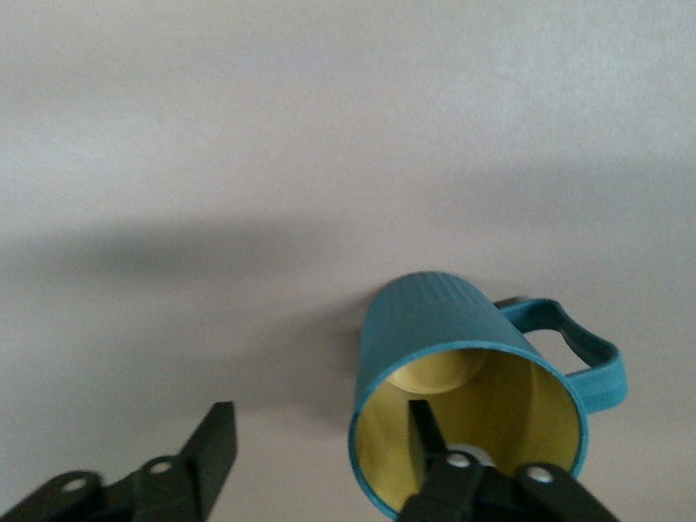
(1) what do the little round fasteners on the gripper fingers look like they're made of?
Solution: shiny metal
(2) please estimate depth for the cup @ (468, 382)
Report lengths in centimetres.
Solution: 22.3 cm
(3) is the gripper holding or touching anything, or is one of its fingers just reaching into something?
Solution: one finger is reaching into the mug
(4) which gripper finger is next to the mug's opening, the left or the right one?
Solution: the right one
